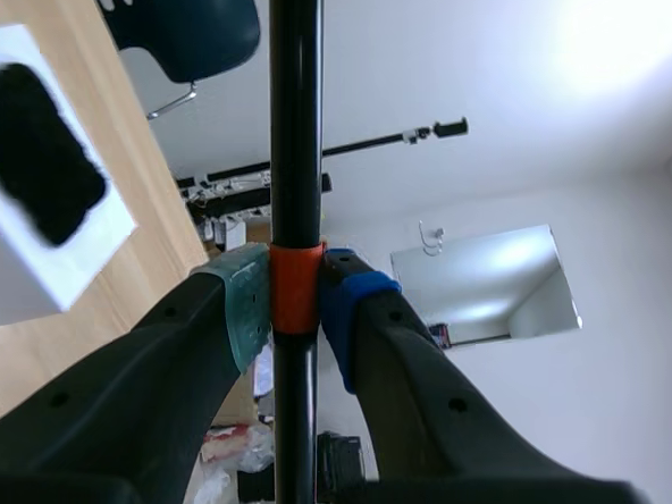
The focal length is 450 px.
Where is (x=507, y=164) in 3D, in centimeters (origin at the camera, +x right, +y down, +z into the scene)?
(91.1, -46.7, 234.4)

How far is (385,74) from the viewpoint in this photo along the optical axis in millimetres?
1682

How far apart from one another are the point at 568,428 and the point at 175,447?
288.3 cm

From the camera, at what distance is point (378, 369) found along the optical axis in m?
0.084

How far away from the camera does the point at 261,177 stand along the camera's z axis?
179.6cm

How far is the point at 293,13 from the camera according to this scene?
0.099m

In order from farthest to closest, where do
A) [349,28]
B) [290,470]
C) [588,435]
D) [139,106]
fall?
[588,435] > [349,28] > [139,106] > [290,470]

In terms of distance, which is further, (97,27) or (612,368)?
(612,368)

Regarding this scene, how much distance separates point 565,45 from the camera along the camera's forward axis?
65.26 inches

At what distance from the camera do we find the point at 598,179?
2.654 m

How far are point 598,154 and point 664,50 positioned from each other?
2.315 feet

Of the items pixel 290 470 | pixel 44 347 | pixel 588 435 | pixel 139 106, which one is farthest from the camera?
pixel 588 435

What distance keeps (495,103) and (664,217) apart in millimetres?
1505

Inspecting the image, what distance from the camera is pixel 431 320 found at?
270.9 cm

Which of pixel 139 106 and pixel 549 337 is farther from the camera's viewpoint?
pixel 549 337

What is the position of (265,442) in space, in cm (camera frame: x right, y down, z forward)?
(-32.9, 88.2, 205.4)

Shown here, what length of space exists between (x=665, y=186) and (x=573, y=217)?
57.8cm

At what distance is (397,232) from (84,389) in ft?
8.923

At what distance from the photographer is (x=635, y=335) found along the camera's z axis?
98.34 inches

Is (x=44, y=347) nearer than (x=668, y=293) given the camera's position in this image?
Yes

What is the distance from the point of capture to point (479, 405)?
0.064m

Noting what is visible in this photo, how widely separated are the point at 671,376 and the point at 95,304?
9.793 ft

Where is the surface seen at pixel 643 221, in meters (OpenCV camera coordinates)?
(1.825, -0.179, 2.603)
